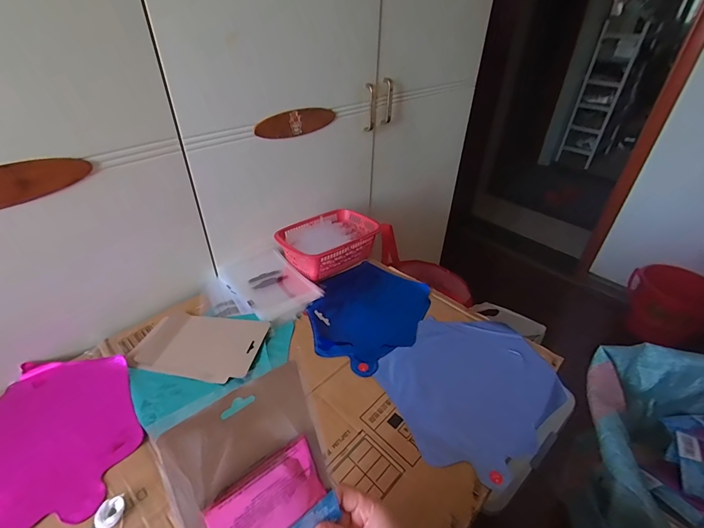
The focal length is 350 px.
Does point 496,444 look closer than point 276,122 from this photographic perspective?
Yes

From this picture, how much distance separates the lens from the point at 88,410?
0.487 m

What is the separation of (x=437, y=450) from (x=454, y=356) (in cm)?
16.6

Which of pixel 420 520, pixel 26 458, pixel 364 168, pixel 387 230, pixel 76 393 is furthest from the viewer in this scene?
pixel 387 230

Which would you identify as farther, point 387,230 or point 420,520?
point 387,230

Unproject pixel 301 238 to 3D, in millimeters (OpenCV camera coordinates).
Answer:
(-112, -56, 776)

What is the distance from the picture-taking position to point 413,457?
0.451m

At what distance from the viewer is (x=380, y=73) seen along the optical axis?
82.9cm

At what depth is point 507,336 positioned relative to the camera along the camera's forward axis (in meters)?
0.630

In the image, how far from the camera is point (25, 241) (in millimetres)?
541

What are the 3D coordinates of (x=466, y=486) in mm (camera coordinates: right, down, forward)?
(140, 273, 429)

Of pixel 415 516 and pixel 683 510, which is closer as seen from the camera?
pixel 415 516

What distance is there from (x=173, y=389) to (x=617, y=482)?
0.663 metres

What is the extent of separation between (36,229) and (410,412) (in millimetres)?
636

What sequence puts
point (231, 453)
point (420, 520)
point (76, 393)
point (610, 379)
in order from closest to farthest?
1. point (231, 453)
2. point (420, 520)
3. point (76, 393)
4. point (610, 379)

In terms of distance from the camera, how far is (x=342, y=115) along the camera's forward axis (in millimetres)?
821

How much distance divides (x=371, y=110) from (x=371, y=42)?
14.0 centimetres

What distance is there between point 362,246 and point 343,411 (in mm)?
370

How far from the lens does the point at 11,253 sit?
1.733ft

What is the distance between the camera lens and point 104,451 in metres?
0.442

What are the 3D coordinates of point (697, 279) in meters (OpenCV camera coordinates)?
(1.889, 0.085, 1.912)

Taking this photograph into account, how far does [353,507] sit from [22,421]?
19.02 inches

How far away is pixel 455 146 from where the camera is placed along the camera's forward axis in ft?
4.274
